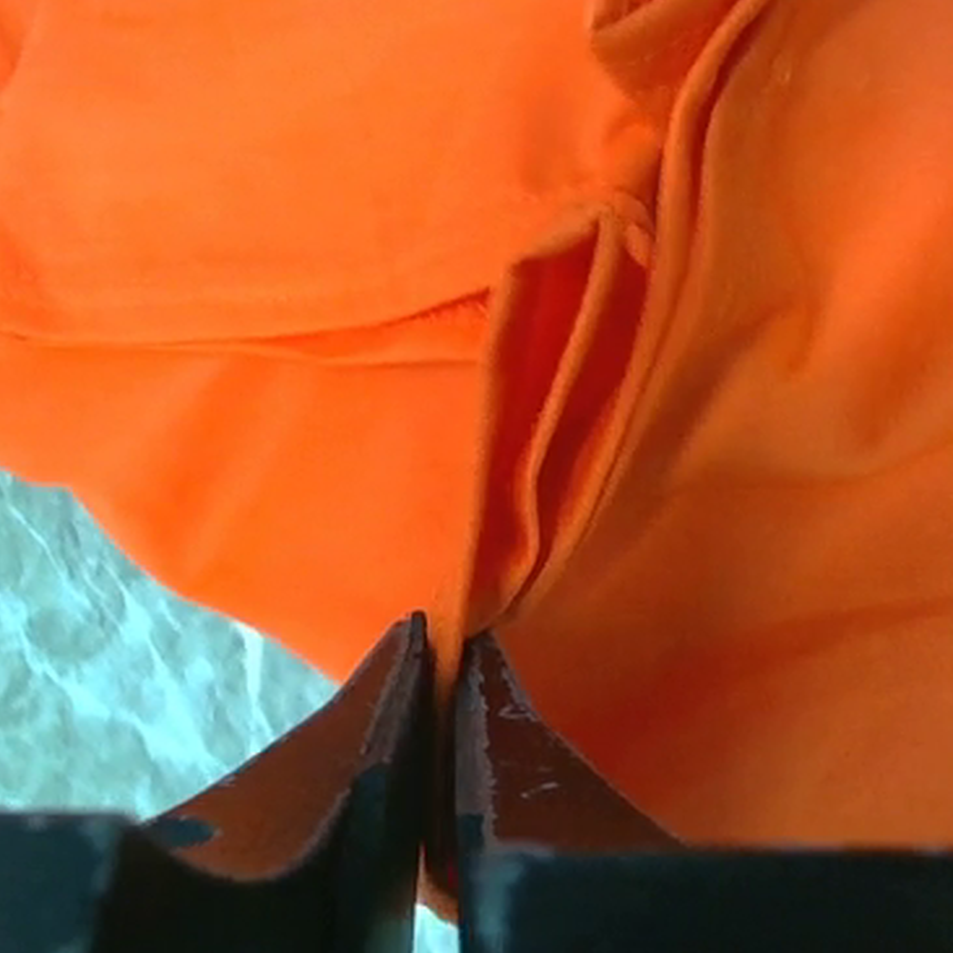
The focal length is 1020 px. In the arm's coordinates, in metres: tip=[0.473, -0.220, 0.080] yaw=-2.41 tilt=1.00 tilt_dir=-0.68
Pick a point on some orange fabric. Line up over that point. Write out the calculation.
Orange fabric: at (777, 308)
Spot straight below the gripper: (511, 648)
Error right in the image ≈ 0.048 m
Error up in the image ≈ 0.056 m
Image right, in the arm's axes = (cos(yaw), sin(yaw)) = (cos(-2.41), sin(-2.41)) = (-0.744, -0.668)
Image up, in the arm's axes = (-sin(yaw), cos(yaw)) = (0.668, -0.744)
Move = error right × image right + error up × image up = 0.048 × (-0.744, -0.668) + 0.056 × (0.668, -0.744) = (0.002, -0.074) m
Target = tip + move = (0.473, -0.220) + (0.002, -0.074) = (0.475, -0.294) m
Length of the move = √(0.002² + (-0.074)²) = 0.074 m
Lined up to begin with (within 0.02 m)? 0.074 ≥ 0.02, so no
